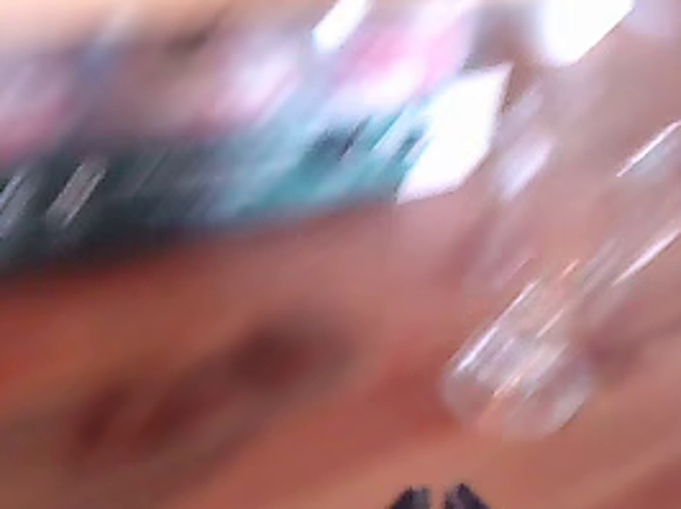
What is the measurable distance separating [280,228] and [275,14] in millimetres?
139

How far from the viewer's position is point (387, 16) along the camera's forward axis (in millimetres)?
499

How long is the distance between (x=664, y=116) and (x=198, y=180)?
434 millimetres

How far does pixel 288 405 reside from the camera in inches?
18.93

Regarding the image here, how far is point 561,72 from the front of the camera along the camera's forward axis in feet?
2.92

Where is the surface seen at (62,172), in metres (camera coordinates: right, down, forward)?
(-0.114, -0.034, 0.485)

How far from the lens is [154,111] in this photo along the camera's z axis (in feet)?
1.62

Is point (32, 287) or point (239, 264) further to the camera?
point (239, 264)

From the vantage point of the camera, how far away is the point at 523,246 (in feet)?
2.06

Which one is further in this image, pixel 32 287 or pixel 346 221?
pixel 346 221

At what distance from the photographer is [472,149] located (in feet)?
2.24

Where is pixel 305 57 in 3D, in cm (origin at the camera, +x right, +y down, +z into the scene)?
(-1.4, -8.0, 47.3)

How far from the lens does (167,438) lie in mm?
454

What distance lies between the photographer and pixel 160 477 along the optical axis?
0.43 metres

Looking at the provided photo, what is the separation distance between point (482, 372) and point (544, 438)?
0.160ft

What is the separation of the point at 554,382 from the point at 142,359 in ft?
0.60

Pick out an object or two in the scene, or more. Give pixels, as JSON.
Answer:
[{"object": "glass cup", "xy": [556, 285]}]
